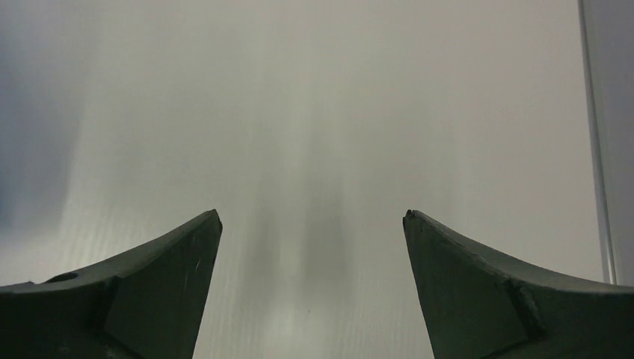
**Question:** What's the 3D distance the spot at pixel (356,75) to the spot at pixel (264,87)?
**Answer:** 8 cm

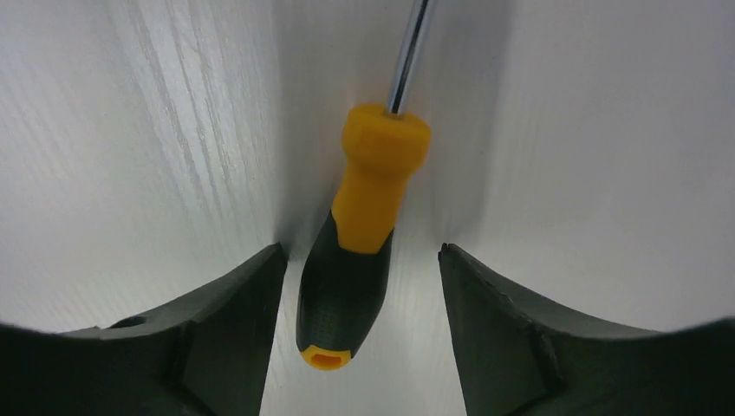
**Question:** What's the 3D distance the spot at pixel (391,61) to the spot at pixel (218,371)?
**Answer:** 10 cm

